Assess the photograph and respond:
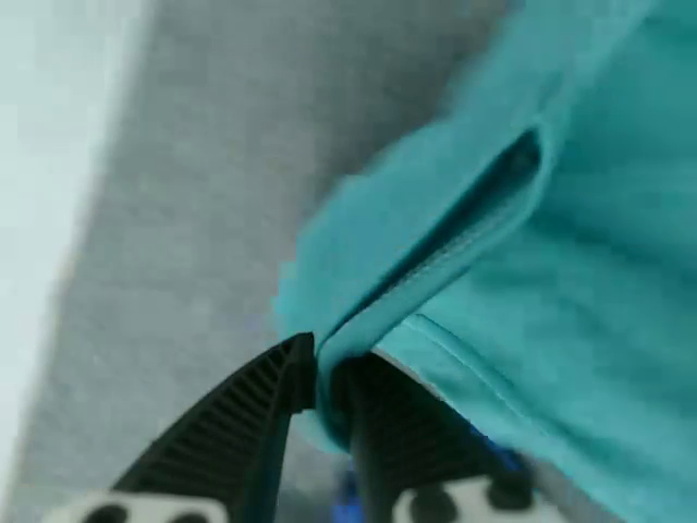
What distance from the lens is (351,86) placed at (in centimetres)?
25.2

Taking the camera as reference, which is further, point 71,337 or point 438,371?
point 71,337

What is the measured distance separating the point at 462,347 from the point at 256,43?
0.20 meters

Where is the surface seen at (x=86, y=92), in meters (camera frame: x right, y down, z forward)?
(-0.167, -0.110, 0.317)

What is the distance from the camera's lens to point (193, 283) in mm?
306

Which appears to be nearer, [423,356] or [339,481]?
[423,356]

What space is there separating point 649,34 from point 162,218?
0.27 meters

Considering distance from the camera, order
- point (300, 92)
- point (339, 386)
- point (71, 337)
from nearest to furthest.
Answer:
point (339, 386) → point (300, 92) → point (71, 337)

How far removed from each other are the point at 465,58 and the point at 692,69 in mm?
89

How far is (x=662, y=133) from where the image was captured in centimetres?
18.9

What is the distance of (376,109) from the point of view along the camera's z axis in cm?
24.7

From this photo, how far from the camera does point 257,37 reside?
0.27 m

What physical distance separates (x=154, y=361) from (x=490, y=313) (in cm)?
22.5

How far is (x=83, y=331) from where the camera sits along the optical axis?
352 millimetres

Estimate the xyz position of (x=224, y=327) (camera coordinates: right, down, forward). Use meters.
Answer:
(-0.074, 0.040, 0.299)

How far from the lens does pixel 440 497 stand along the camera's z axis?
7.4cm

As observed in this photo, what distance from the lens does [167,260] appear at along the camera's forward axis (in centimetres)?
31.4

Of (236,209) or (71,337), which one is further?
(71,337)

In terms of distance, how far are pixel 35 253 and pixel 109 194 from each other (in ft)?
0.27

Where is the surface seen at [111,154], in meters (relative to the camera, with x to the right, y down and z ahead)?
(-0.156, -0.072, 0.327)

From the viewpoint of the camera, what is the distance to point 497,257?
0.687 feet

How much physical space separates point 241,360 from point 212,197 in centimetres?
9.9

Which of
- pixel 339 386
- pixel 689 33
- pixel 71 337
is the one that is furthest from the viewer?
pixel 71 337
